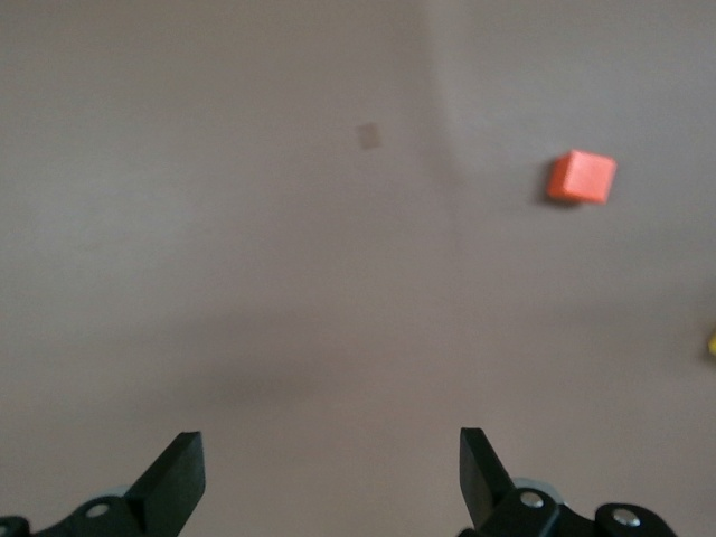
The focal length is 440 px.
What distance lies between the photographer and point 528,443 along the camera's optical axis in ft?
1.921

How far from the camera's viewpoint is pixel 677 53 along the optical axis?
51.7 cm

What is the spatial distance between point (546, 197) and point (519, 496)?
50.1 centimetres

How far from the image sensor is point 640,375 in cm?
57.0

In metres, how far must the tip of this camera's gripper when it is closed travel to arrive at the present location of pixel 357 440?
0.458

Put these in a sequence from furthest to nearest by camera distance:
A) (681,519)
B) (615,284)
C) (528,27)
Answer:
1. (681,519)
2. (615,284)
3. (528,27)

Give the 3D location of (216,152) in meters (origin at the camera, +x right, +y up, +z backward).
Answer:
(-0.183, 0.153, -0.547)

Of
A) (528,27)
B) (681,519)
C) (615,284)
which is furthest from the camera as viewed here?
(681,519)

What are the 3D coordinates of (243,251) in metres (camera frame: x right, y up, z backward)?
(-0.153, 0.029, -0.562)

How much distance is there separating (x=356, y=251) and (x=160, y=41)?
13.94 inches

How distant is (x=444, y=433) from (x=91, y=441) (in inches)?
19.41

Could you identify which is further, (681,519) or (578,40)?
(681,519)

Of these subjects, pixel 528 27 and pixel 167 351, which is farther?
pixel 167 351

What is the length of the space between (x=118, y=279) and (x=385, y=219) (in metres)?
0.362

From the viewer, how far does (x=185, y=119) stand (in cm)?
54.2

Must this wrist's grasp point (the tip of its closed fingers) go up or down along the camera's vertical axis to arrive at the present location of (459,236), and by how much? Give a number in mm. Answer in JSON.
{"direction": "up", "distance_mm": 109}

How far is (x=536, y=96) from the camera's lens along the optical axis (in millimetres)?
528

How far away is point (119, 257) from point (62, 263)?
7.9cm

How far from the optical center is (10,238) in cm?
56.8

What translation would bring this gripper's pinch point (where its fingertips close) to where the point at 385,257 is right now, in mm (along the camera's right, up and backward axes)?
(41, 82, -394)

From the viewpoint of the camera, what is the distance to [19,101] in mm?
545

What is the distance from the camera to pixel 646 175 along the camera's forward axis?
537 mm

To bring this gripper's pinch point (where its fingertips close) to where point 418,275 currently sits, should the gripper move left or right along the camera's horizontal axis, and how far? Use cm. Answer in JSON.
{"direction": "right", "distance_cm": 8.4}

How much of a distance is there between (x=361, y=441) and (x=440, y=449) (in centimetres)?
10.7

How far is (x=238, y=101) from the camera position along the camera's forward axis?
0.538 metres

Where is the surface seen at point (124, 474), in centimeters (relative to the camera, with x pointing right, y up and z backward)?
(-33.5, -28.5, -60.8)
